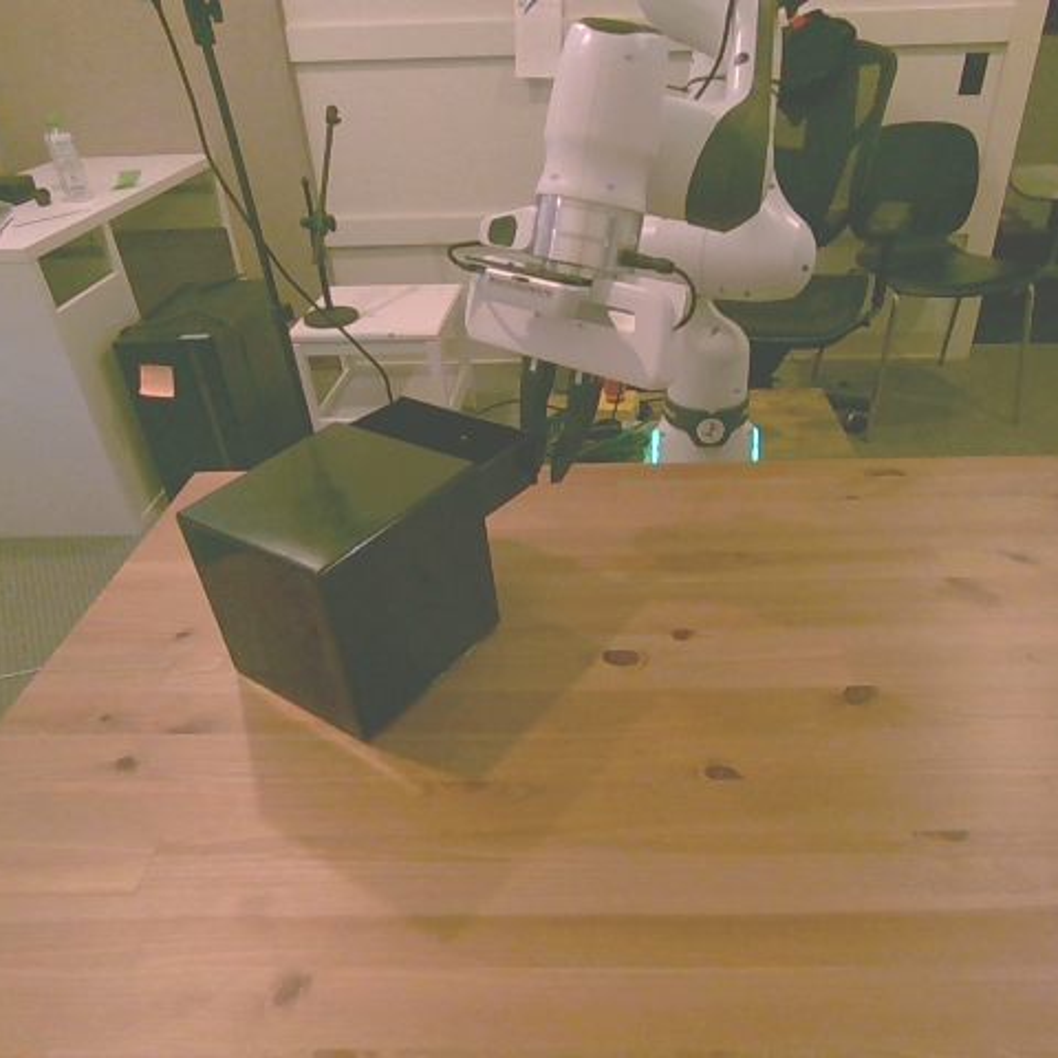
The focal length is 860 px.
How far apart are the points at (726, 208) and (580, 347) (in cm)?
16.7
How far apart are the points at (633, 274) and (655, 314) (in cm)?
4.5
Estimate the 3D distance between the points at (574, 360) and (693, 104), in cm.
22.9
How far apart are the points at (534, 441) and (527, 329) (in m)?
0.094
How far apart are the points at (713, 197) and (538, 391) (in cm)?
20.8
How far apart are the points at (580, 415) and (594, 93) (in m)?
0.233
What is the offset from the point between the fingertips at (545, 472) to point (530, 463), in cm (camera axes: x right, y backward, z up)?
-1.3, -0.1, 0.8
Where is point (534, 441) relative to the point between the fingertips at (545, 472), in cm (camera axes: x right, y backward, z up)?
-0.9, 0.5, 2.6
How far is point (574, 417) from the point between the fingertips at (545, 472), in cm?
6.3
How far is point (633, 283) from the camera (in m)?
0.643
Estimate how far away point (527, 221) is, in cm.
66.3
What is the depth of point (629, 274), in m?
0.658
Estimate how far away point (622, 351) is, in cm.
65.5
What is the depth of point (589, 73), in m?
0.608
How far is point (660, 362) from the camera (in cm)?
63.9
